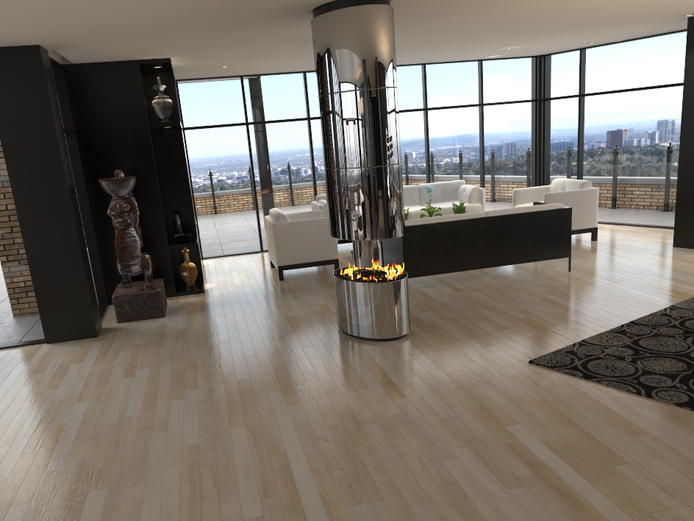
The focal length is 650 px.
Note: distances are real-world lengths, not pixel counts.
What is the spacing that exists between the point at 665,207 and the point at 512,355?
20.3 feet

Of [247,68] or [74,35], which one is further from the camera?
[247,68]

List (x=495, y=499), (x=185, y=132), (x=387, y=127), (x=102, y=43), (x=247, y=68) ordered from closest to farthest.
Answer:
1. (x=495, y=499)
2. (x=387, y=127)
3. (x=102, y=43)
4. (x=247, y=68)
5. (x=185, y=132)

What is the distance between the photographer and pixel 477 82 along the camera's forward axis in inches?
441

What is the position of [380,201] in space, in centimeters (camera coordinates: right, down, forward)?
(27, -48, 537)

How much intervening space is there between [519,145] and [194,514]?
9.77 metres

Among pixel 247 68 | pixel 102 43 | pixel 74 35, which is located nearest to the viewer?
pixel 74 35

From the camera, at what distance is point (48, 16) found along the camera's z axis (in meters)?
4.86

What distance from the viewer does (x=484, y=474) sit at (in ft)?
10.8

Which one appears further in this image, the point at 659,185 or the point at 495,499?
the point at 659,185

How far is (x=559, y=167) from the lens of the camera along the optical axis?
37.4 feet

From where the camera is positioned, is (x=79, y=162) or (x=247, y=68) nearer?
(x=79, y=162)

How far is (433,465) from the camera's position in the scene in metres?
3.44

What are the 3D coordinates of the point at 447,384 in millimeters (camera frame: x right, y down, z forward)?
(714, 879, 4552)

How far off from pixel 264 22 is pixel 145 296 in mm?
3061

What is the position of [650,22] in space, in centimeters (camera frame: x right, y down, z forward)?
(367, -285, 822)

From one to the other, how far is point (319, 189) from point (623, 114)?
485 cm

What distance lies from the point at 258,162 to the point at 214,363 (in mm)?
5741

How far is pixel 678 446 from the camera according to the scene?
3441 mm

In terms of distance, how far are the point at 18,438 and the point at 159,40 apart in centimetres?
391

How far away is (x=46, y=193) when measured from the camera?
20.3ft

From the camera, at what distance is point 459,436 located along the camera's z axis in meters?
3.76

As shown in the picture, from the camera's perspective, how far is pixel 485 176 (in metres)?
11.5
